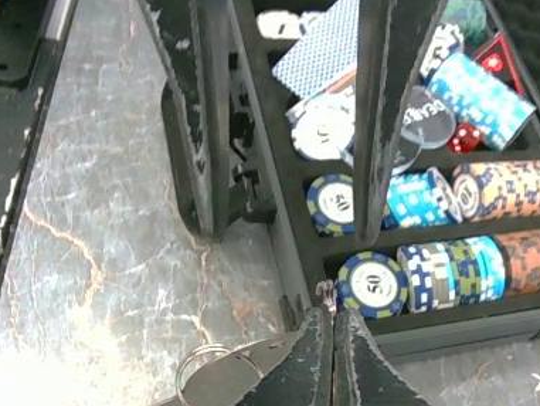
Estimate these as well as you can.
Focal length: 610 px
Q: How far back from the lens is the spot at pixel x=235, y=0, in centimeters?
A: 43.4 centimeters
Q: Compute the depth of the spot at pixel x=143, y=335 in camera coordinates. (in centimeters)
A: 35.5 centimeters
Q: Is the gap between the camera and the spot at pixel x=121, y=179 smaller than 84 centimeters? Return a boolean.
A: true
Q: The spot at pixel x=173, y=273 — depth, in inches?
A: 14.9 inches
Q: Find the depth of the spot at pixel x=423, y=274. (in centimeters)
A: 32.3 centimeters
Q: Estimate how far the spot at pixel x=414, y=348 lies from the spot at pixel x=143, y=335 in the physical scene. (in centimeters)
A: 15.5 centimeters
